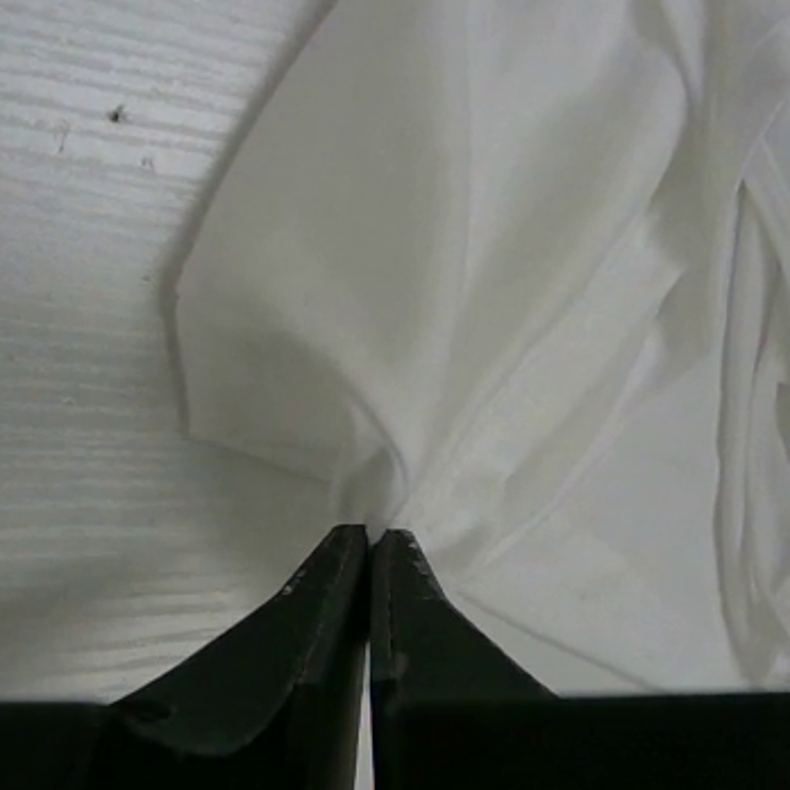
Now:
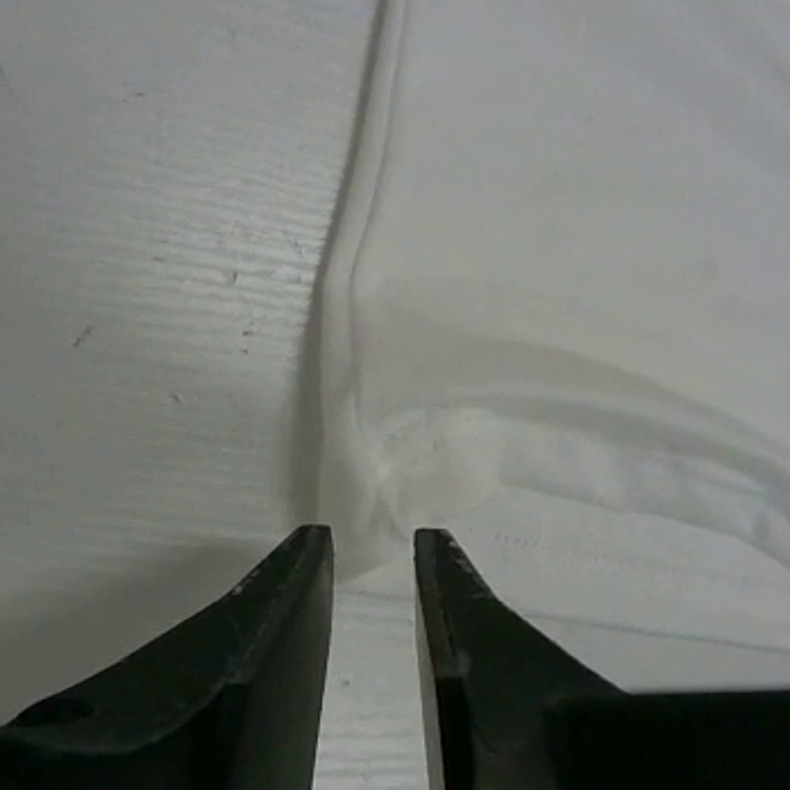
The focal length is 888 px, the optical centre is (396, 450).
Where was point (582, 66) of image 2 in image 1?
out of view
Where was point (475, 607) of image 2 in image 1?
on the gripper
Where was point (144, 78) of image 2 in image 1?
out of view
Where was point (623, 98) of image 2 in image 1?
out of view
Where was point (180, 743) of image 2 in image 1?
on the gripper
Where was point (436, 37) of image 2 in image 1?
out of view
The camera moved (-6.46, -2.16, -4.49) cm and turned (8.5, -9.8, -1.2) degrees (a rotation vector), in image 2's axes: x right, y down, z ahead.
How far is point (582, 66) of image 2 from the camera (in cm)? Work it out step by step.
Match in image 1: out of view, so can't triangulate
Depth ≈ 19.6 cm
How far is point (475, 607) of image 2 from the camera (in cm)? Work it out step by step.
Match in image 1: it moves with the camera, so can't triangulate
Depth ≈ 10.5 cm
